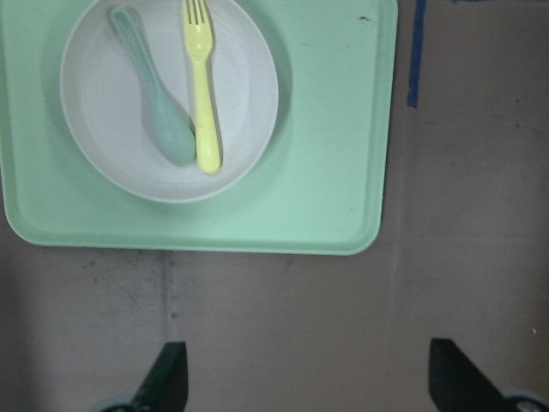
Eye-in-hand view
For the fingers to point straight at the fork, how much horizontal and vertical travel is needed? I need it in mm. Number only. Use signs: + is left and down. -> [+84, -190]
How far to go forward till I'm level with the fork? I need it in mm. Number only. -> 224
